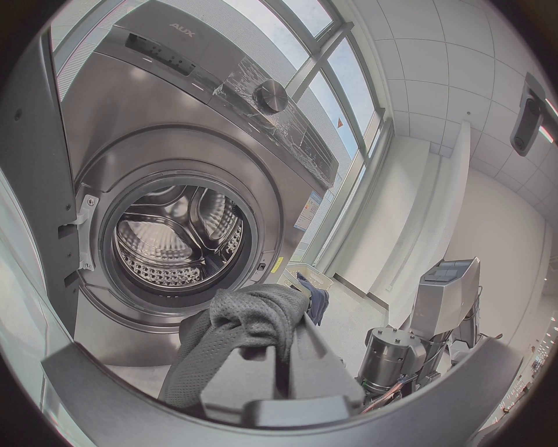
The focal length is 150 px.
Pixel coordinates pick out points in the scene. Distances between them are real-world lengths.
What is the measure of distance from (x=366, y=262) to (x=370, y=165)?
1.495 meters

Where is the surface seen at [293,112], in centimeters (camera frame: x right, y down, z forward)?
(2.9, -22.2, 26.0)

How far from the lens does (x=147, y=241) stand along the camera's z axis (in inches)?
16.43

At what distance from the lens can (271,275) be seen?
430 millimetres

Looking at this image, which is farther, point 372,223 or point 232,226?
point 372,223

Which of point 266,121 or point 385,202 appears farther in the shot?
point 385,202

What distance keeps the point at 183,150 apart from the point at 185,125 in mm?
37

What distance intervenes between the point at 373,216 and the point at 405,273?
100.5 cm

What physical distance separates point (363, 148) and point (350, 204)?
0.894 metres

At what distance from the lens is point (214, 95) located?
168mm

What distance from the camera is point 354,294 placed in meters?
2.033

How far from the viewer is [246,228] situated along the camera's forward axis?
1.108 feet

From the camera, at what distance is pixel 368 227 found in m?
2.105

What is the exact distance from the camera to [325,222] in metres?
2.094

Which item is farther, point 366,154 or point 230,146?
point 366,154

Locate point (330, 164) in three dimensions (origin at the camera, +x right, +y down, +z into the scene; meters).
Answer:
(0.143, -0.164, 0.391)

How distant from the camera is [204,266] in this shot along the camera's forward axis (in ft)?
1.859
